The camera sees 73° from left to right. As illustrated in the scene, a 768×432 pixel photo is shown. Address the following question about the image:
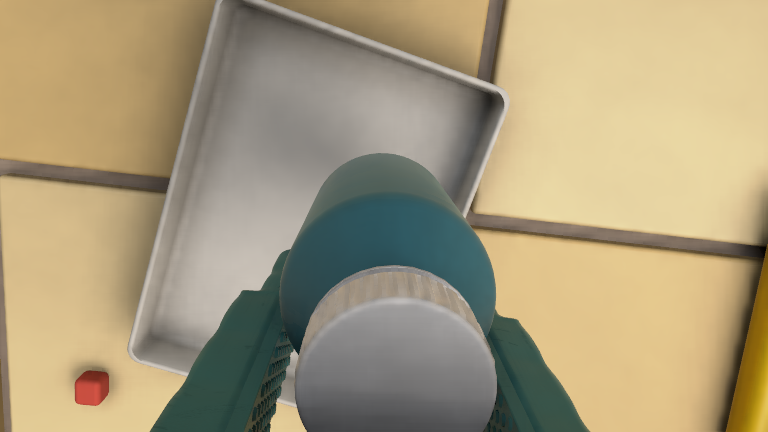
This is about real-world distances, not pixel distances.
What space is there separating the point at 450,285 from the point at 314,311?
0.095 ft

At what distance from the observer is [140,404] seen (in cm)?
30.7

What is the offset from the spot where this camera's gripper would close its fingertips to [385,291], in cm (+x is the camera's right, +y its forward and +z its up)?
(0.4, -11.2, 1.5)

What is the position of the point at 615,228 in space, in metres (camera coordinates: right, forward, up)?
(0.129, 0.290, -0.007)

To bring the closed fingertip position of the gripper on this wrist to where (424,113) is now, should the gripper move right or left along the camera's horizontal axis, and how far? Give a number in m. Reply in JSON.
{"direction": "right", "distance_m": 0.024}

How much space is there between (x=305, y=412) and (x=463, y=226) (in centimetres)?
6.0

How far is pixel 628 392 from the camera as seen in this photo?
315mm

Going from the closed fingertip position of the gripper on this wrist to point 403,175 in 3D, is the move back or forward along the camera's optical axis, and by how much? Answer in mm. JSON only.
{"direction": "back", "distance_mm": 46}

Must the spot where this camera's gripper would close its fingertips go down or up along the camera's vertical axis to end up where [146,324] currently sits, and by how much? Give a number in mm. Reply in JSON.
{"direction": "down", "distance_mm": 30}

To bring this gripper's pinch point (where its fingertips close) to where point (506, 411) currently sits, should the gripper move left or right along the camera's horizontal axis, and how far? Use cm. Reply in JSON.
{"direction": "right", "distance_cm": 3.0}

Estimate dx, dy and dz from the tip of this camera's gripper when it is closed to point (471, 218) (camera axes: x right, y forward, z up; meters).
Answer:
(0.053, 0.087, 0.027)

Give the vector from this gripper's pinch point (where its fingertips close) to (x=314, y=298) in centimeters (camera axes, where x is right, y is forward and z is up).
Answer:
(-1.3, -8.7, 0.9)

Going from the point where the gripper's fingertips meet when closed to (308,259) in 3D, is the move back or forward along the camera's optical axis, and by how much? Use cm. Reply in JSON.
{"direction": "back", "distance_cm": 8.0}

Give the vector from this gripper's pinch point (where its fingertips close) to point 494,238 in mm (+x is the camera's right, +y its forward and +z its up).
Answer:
(65, 82, 16)

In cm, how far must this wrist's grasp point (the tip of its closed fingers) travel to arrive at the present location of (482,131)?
10.7

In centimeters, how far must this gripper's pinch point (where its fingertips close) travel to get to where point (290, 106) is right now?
11.1

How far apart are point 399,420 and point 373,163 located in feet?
0.34

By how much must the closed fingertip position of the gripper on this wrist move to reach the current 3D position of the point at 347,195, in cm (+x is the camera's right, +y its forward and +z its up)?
(-0.6, -6.8, 3.4)

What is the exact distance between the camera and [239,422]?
0.10 meters

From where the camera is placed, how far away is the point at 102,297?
0.29 m
